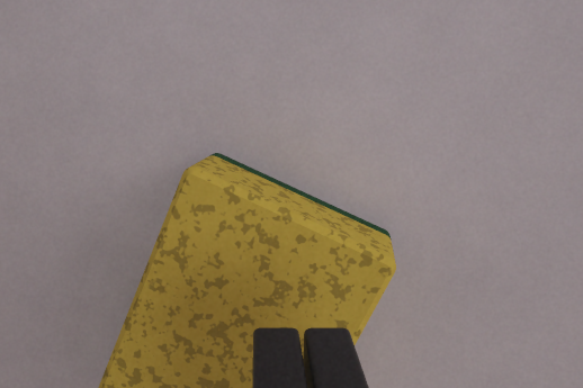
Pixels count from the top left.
Q: Is the arm lined up on the spot at pixel (484, 159), give or take 4 centimetres? Return a boolean.
A: False
Q: Which side of the fingers is the spot at pixel (559, 300) on, and how far over?
A: Right 10 centimetres.
Q: What is the distance between the camera and the sponge?
A: ~19 centimetres.
Q: To center the gripper on the sponge, go left or right?
A: Left.
Q: how far ahead of the gripper tips is the spot at pixel (559, 300) along its axis
A: ~7 centimetres.
